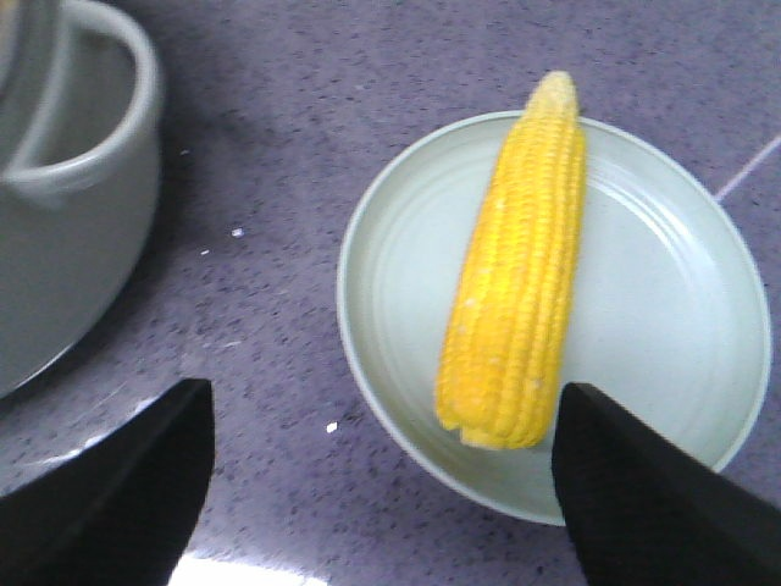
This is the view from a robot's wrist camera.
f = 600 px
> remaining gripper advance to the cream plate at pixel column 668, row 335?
16.1 cm
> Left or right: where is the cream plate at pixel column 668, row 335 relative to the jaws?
right
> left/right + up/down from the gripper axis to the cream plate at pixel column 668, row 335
right: 13.5 cm, down: 6.2 cm
